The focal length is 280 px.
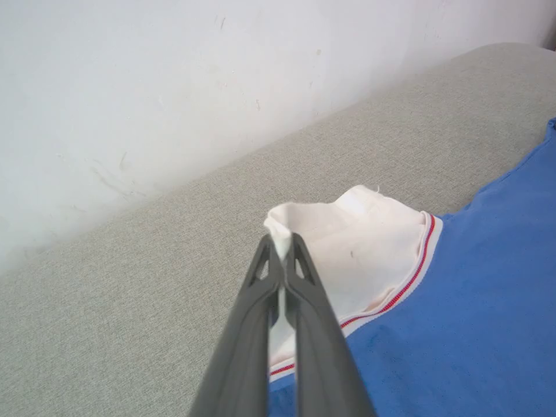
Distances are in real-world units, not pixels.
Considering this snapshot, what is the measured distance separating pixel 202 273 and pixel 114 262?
100 millimetres

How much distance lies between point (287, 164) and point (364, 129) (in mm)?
127

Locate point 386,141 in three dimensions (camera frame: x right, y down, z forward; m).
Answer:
(0.143, -0.089, 0.377)

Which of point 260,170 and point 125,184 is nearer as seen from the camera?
point 260,170

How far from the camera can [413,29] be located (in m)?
0.583

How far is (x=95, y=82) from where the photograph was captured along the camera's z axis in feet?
1.255

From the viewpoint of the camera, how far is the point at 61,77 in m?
0.362

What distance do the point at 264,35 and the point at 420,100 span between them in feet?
0.863

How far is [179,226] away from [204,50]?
26.8 cm

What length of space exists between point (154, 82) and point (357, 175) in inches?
12.31

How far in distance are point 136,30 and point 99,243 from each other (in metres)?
0.268

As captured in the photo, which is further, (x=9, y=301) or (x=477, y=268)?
(x=9, y=301)

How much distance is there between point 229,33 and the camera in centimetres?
42.3

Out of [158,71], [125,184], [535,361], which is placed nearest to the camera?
[535,361]

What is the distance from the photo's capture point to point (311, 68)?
0.527m

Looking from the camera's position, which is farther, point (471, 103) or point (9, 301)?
point (471, 103)

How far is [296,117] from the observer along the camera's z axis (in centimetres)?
58.0

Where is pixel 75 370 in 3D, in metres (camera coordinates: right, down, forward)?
(-0.162, 0.130, 0.224)

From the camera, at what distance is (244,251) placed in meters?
0.280

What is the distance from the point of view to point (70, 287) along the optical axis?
11.09 inches

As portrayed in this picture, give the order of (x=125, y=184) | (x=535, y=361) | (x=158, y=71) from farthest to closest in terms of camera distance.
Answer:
(x=125, y=184) → (x=158, y=71) → (x=535, y=361)

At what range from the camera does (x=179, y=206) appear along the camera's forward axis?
34.2 cm

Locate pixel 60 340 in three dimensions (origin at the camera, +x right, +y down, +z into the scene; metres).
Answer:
(-0.189, 0.114, 0.244)
